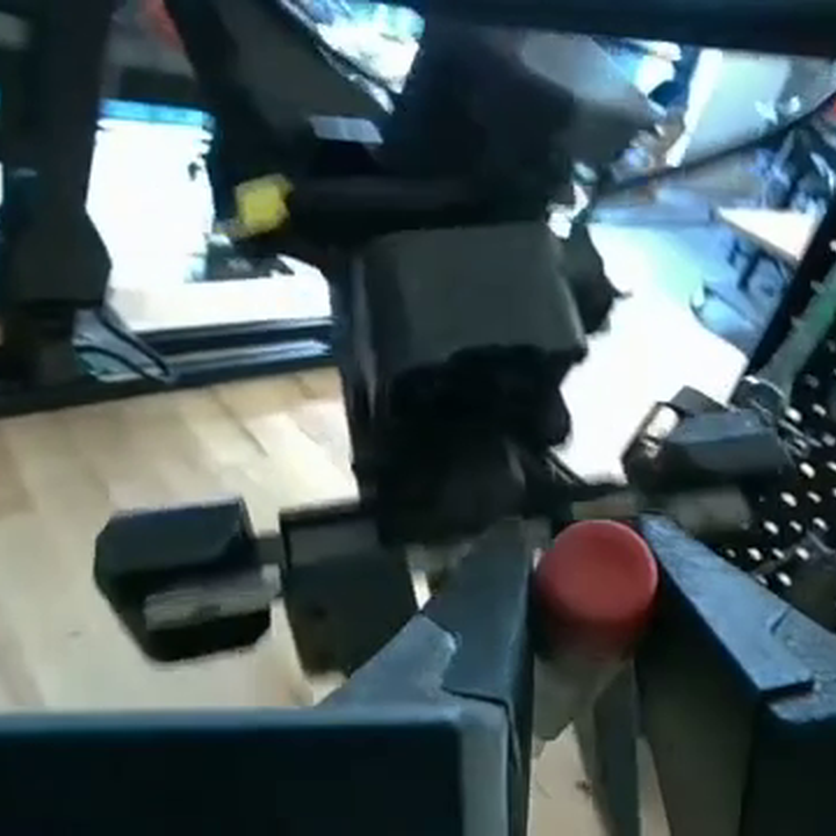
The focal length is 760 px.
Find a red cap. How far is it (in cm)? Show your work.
Location: (595, 572)
Edges: (595, 521), (595, 651)
Span in pixels = 651 - 521 = 130 px
Real span ≈ 1.5 cm
Depth = focal length · real span / span in pixels = 760 · 1.5 / 130 = 8.8 cm
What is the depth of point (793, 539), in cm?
48.4
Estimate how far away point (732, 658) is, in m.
0.065
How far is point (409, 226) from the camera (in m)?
0.222
